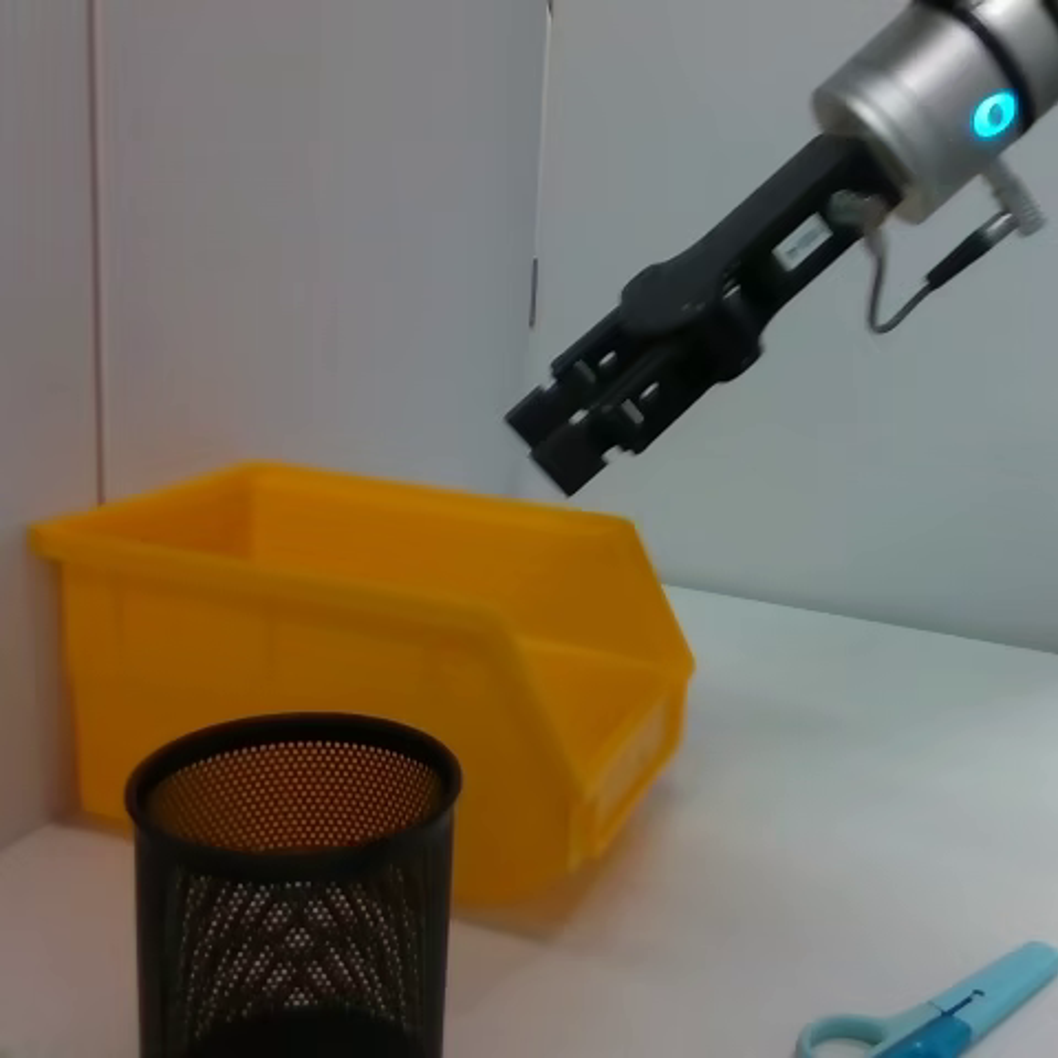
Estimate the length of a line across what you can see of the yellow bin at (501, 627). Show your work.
Real size ≈ 23.9 cm
Opposite edges: (64, 637), (679, 730)
Size in the image = √((679 - 64)² + (730 - 637)²) = 622 px
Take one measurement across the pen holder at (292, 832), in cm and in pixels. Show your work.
Real size ≈ 7.5 cm
Opposite edges: (137, 886), (448, 886)
Size in the image = 448 - 137 = 311 px
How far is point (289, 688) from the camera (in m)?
0.48
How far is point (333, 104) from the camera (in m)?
0.63
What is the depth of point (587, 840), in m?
0.47
